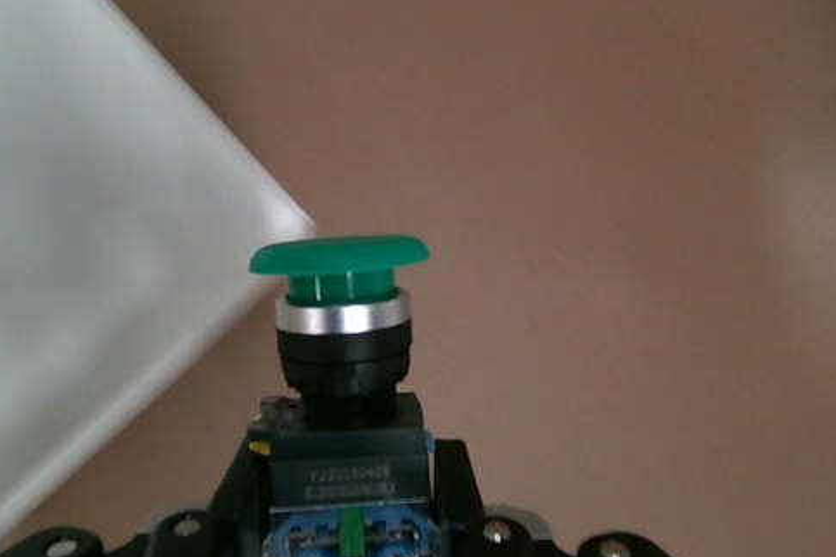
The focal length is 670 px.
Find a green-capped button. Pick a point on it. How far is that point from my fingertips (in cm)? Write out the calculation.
Where the fingertips would meet: pixel (359, 478), depth ≈ 16.4 cm
Green-capped button: pixel (333, 270), depth ≈ 13.4 cm
Forward = object depth - fingertip depth = 13.4 - 16.4 = -3.0 cm
Right of the fingertips ≈ -0.3 cm
Down from the fingertips ≈ -5.2 cm
Straight-line distance = √(forward² + right² + down²) = √((-3.0)² + (-0.3)² + (-5.2)²) = 6.0 cm
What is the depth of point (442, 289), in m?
0.39
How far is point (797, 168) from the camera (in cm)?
43.1
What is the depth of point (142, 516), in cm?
36.6
